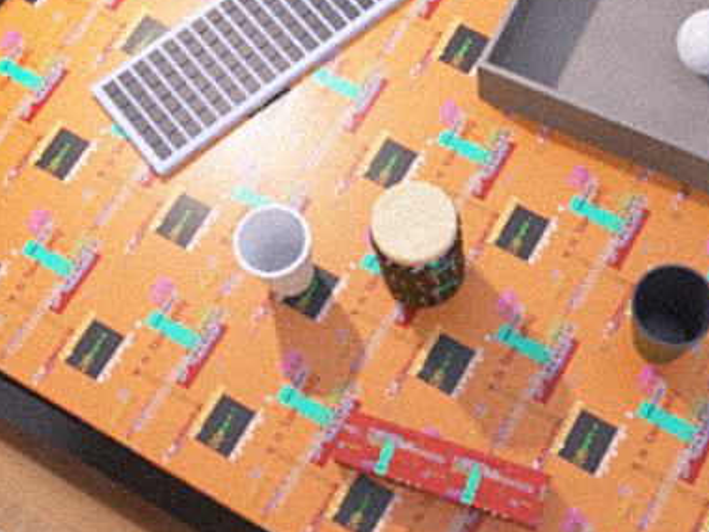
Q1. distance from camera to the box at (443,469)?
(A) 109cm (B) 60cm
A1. (A) 109cm

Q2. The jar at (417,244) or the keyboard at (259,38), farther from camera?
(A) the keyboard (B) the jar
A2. (A) the keyboard

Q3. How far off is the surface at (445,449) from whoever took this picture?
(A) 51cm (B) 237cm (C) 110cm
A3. (C) 110cm

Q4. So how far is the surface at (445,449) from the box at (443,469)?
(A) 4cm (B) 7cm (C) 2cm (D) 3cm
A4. (C) 2cm

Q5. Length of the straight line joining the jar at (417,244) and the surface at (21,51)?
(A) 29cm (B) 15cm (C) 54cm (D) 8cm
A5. (C) 54cm

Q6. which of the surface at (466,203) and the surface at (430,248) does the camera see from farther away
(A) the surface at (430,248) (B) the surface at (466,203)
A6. (B) the surface at (466,203)

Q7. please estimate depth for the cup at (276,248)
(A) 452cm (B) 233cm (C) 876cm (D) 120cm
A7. (D) 120cm

